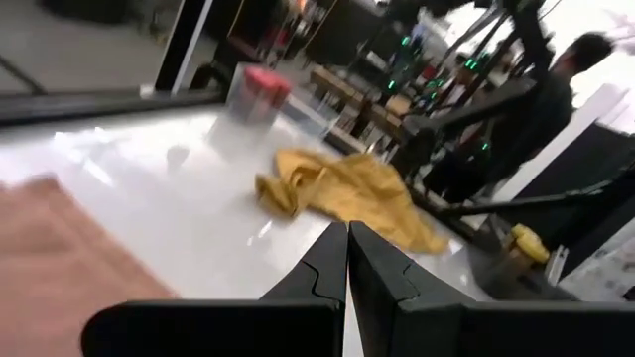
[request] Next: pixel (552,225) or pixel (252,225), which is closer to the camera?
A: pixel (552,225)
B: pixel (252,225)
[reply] B
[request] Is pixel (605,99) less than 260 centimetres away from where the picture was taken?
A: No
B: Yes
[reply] A
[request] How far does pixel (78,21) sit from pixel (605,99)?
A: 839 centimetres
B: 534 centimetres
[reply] B
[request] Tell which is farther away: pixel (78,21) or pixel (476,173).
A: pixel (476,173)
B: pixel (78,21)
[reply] B
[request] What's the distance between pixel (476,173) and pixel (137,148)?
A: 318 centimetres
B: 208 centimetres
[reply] B
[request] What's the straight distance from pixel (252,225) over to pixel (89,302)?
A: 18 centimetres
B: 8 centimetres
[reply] A
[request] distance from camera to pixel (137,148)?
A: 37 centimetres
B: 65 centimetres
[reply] A
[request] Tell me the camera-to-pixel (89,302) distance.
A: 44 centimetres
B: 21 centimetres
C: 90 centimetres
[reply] B
